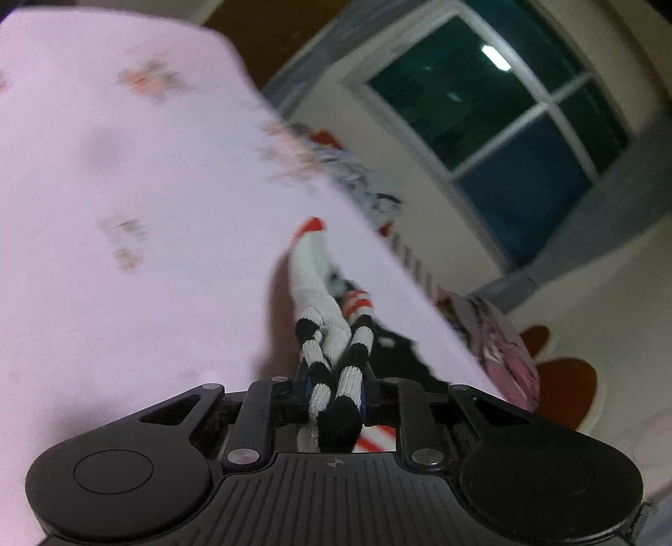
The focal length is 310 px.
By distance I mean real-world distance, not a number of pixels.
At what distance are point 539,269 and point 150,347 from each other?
2.154 metres

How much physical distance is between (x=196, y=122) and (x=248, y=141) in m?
0.086

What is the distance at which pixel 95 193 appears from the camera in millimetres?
151

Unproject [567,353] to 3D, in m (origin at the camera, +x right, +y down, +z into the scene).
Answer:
(1.424, 0.396, 1.500)

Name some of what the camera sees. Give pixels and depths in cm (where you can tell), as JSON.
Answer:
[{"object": "window", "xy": [504, 125]}, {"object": "pale pink bedsheet", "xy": [125, 209], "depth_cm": 16.8}, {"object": "striped sweater", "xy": [318, 269]}]

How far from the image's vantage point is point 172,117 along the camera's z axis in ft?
0.859

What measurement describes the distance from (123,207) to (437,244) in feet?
6.367

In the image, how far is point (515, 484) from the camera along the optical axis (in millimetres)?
45

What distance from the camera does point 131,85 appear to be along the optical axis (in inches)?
8.94

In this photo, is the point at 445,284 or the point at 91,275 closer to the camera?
the point at 91,275

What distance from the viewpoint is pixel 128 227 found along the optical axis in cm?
16.4

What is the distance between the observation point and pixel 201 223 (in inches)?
8.66

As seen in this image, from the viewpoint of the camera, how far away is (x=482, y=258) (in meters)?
1.900

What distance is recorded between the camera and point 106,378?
114 mm

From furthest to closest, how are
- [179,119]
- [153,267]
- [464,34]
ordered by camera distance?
[464,34]
[179,119]
[153,267]

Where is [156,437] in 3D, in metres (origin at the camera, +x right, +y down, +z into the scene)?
(-0.043, 0.036, 0.060)

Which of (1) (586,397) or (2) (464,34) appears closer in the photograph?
(1) (586,397)

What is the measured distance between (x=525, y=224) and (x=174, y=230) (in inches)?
83.65
